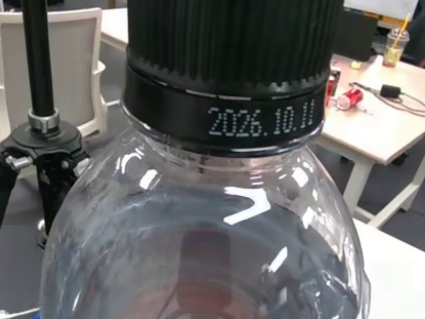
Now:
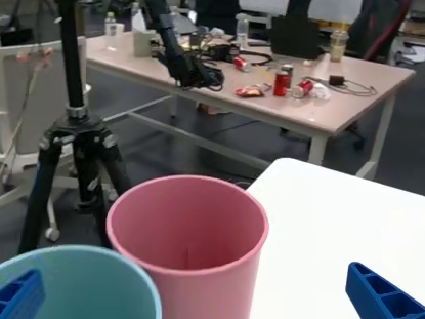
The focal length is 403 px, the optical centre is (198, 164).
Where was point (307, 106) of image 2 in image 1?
[353, 121]
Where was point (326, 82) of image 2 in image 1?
[377, 92]
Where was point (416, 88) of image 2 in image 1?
out of view
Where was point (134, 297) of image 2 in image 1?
out of view
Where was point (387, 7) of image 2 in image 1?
out of view
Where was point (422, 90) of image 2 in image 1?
out of view
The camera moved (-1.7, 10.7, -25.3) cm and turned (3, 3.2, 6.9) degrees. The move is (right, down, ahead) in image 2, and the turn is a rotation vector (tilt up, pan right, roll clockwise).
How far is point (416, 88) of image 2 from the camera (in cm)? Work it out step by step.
Same point in image 1: out of view, so can't triangulate
Depth: about 431.5 cm
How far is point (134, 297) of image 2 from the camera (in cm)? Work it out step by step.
Same point in image 1: out of view, so can't triangulate
Depth: about 35.5 cm
